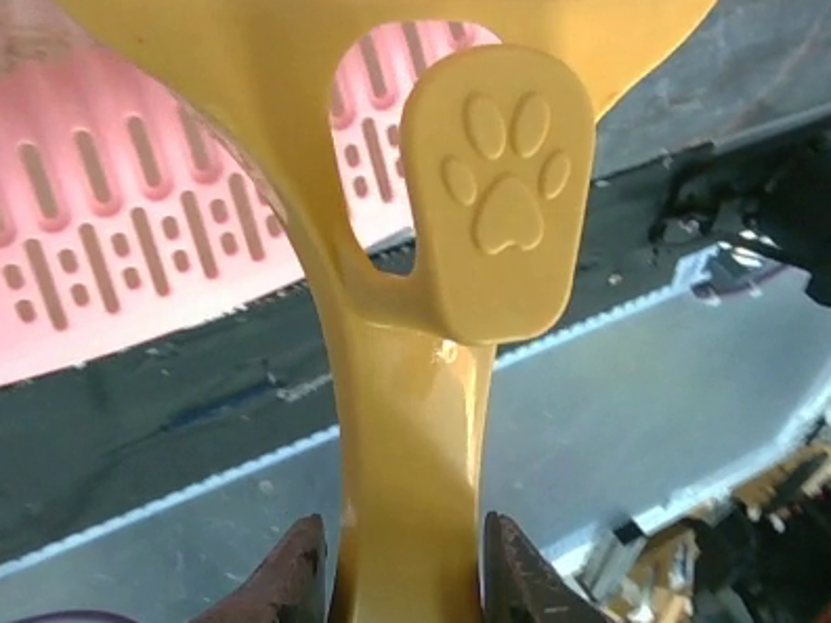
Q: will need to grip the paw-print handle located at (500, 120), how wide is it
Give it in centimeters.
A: 1.9
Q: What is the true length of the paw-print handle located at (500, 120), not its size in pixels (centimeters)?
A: 3.1
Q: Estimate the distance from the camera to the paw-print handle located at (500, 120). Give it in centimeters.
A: 8.2
